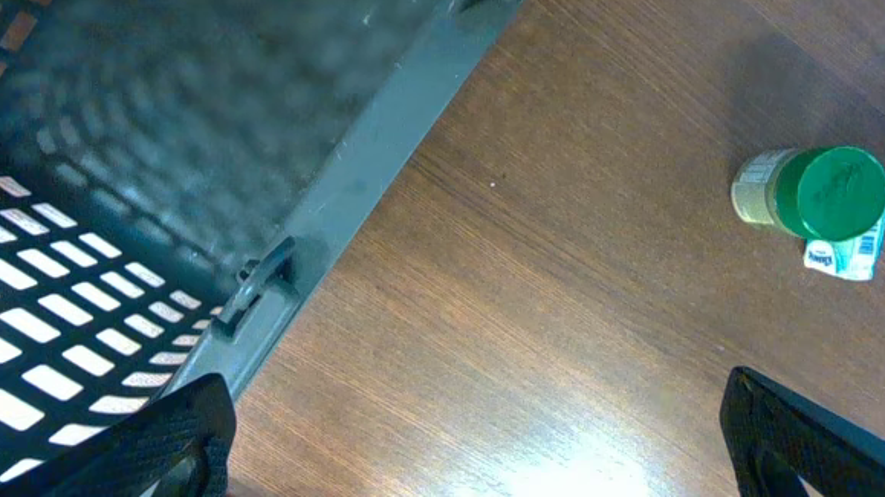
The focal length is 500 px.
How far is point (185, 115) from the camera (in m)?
0.36
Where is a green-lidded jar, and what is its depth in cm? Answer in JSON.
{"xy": [807, 191], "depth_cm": 33.7}
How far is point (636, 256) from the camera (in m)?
0.42
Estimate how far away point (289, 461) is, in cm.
41.7
